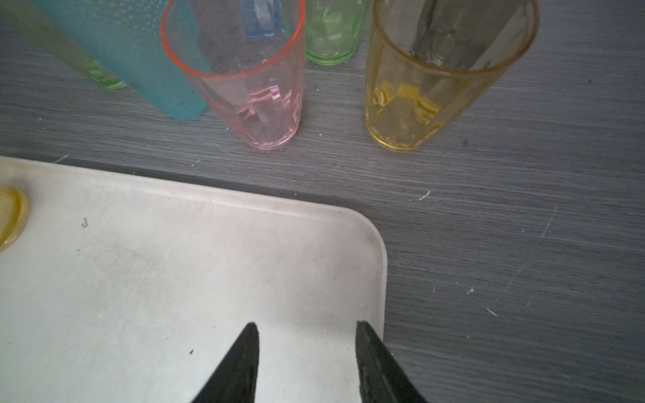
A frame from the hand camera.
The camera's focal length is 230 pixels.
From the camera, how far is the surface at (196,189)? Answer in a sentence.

It's roughly 19.3cm from the lens.

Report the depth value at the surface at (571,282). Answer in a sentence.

It's roughly 15.9cm from the lens.

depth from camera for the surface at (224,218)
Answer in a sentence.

I'd say 18.9cm.

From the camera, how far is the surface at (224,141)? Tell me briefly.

Looks like 21.2cm.

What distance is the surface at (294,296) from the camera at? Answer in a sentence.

Its depth is about 16.9cm.

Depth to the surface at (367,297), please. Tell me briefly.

16.5cm from the camera.

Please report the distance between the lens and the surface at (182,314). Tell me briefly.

17.1cm, roughly.

